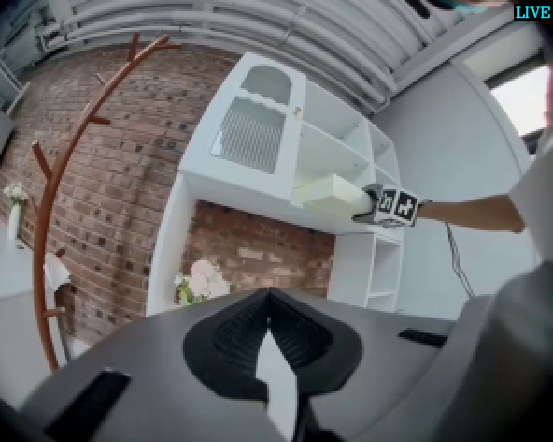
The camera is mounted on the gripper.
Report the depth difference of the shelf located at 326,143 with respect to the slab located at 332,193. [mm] About 240 millimetres.
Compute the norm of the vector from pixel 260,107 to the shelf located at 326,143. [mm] About 304 millimetres.
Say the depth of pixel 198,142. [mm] About 313 millimetres.
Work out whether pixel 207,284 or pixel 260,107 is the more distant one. Pixel 260,107.
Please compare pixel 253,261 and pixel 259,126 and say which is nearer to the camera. Pixel 259,126.
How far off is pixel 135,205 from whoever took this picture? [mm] About 483 millimetres.
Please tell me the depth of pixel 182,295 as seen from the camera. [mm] About 326 millimetres.
